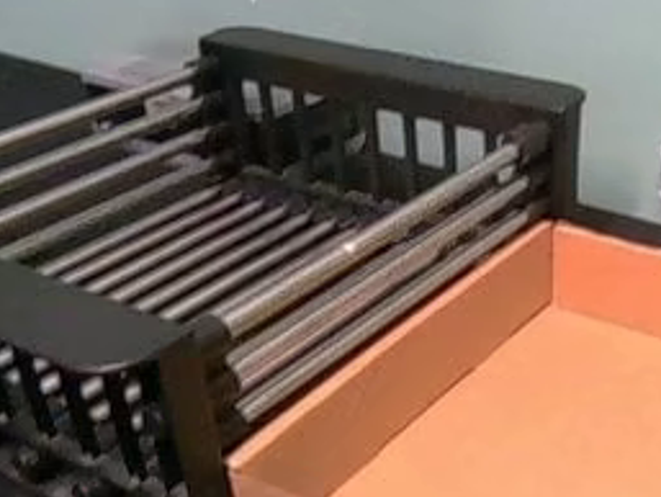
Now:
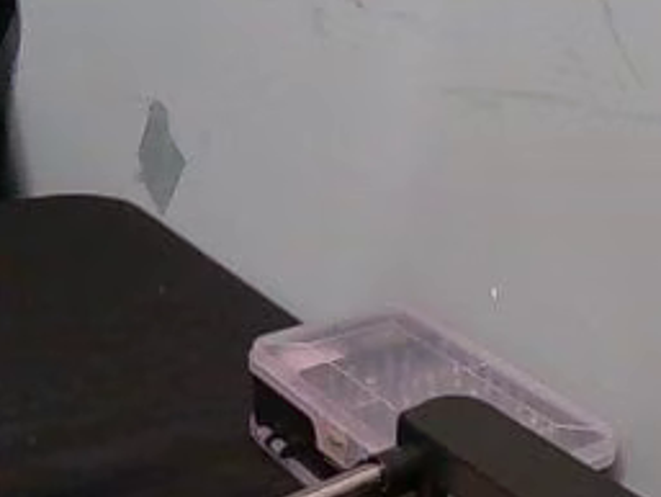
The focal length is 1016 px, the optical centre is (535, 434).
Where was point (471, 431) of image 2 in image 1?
[249, 37]
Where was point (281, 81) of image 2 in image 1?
out of view
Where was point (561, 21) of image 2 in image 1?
out of view
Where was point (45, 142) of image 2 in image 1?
out of view
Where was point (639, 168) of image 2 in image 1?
out of view
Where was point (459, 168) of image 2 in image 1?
out of view
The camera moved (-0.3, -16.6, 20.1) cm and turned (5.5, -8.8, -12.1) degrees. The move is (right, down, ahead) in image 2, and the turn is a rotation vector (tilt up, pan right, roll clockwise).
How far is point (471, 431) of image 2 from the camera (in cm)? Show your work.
In image 1: (249, 37)
Lens distortion: small
With the camera's turn undone = (249, 37) rotated by (-5.5, 8.8, 12.1) degrees = (491, 121)
Shift in y = 121 - 431 = -310 px
Pixels from centre = 121 - 434 = -313 px
Depth = (focal length × move down - pixels from centre × move ahead) / shift = (1016 × (-16.6) - (-313) × 20.1) / (-310) = (-16865.6 - (-6291.3)) / (-310) = -10574.3 / (-310) = 34.1 cm
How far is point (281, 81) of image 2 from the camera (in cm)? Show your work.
In image 1: out of view, so can't triangulate
Estimated depth ≈ 54.8 cm
